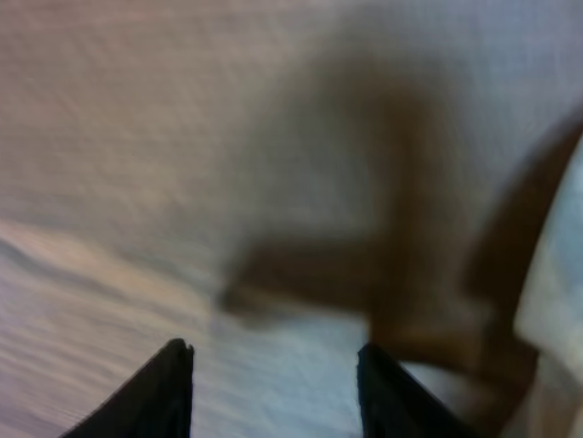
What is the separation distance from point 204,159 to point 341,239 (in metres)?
0.041

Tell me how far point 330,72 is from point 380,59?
0.011 m

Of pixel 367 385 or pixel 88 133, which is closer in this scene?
pixel 367 385

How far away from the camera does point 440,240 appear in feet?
0.307

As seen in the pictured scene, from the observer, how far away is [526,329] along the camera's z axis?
93mm

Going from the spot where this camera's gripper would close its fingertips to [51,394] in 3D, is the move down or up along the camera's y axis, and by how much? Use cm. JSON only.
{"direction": "down", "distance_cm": 2.8}

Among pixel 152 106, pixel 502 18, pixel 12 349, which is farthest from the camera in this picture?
pixel 12 349

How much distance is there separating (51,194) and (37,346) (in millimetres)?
56

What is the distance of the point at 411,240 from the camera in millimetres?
95

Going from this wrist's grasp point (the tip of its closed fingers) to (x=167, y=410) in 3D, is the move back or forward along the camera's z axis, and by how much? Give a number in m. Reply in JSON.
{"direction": "back", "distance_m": 0.020}

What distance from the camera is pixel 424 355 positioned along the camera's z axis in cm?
10.1

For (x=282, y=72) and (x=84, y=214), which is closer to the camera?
(x=282, y=72)

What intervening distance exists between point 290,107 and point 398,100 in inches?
1.00

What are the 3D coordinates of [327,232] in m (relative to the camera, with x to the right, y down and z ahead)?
(0.009, 0.004, 0.100)

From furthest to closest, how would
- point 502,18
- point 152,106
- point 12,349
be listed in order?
point 12,349
point 152,106
point 502,18

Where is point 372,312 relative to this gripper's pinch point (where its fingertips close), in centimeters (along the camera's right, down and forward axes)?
(2.3, -1.1, 0.7)

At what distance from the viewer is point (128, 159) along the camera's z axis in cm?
11.0

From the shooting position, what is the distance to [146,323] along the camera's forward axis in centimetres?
12.0

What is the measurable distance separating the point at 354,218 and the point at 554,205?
0.043 m

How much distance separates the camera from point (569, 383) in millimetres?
93

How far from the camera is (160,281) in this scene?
0.116 meters

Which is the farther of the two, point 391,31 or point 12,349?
point 12,349

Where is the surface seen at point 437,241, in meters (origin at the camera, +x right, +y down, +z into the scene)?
(0.035, 0.005, 0.094)

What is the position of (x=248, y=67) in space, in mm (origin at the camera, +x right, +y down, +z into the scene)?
(-11, -37, 96)

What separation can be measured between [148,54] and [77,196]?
48 mm

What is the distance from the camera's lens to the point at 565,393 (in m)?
0.093

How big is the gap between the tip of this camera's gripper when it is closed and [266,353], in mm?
18
